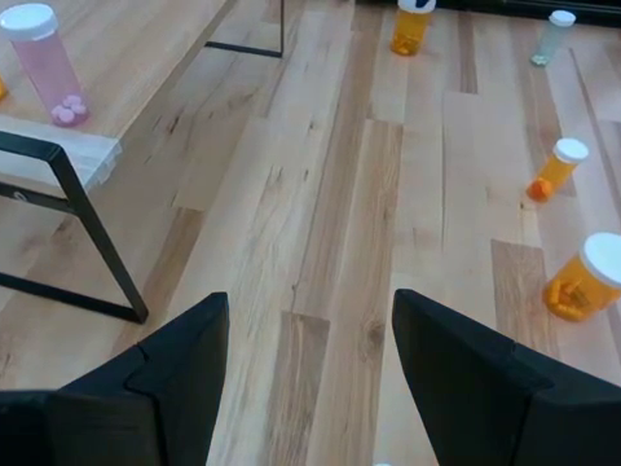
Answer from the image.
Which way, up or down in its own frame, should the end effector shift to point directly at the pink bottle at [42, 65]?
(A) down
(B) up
(B) up

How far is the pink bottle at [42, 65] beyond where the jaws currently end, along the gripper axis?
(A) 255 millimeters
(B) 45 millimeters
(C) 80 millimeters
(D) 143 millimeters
(D) 143 millimeters

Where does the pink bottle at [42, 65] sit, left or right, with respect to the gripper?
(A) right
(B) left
(B) left

